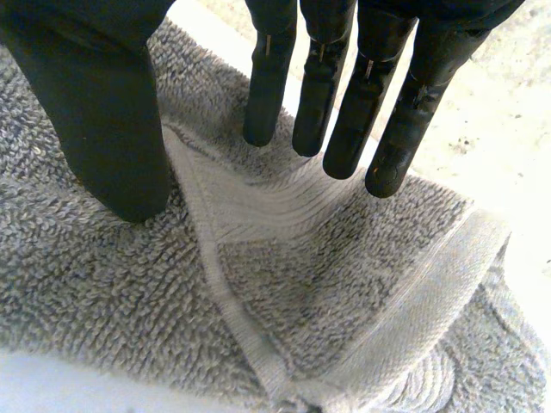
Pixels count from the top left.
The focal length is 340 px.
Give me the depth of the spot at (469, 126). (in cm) Roughly 47.9 centimeters.
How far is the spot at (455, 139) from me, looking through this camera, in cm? Roughly 49.2 centimeters.
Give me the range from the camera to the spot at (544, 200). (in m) Roughly 0.449 meters.
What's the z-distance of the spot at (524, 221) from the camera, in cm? Roughly 46.5 centimeters.
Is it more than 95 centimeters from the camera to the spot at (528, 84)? No.
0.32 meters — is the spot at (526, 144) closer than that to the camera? No.
